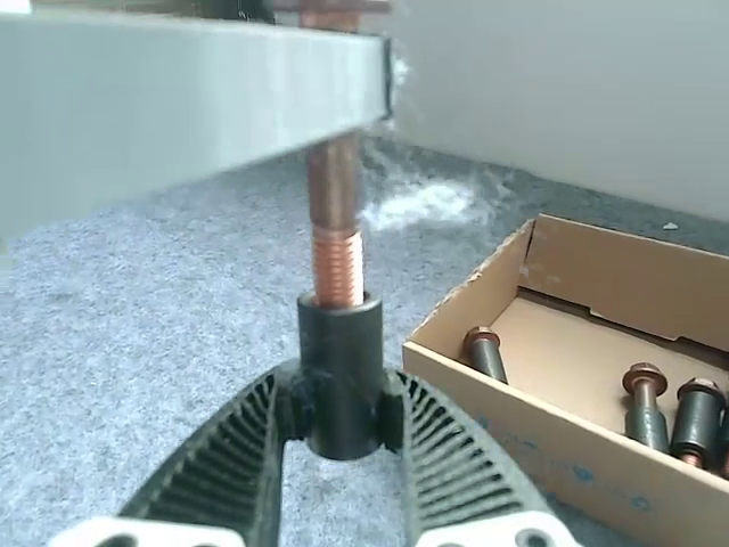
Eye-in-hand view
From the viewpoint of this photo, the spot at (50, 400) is 30.4 cm away.
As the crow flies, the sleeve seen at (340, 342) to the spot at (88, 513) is 21.2 cm.
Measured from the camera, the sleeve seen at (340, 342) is 10.2 cm away.
